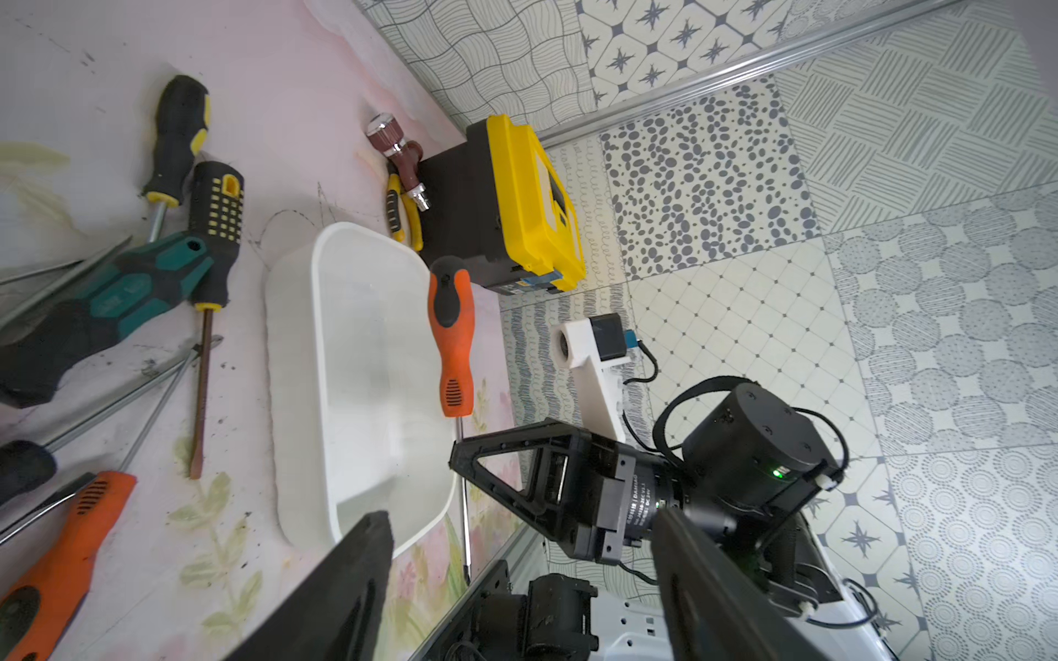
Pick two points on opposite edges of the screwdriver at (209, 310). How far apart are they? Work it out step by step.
Actual size ≈ 18.7 cm
Edge pixels: (200, 474), (219, 162)
Apparent size = √((219 - 200)² + (474 - 162)²) = 313 px
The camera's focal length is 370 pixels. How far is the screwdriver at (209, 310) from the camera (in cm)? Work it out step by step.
Depth = focal length · actual size / apparent size = 370 · 18.7 / 313 = 22.1 cm
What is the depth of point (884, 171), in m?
0.63
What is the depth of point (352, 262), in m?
0.35
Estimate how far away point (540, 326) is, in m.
0.82
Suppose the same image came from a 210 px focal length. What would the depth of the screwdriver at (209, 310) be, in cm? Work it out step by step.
Depth = focal length · actual size / apparent size = 210 · 18.7 / 313 = 12.5 cm
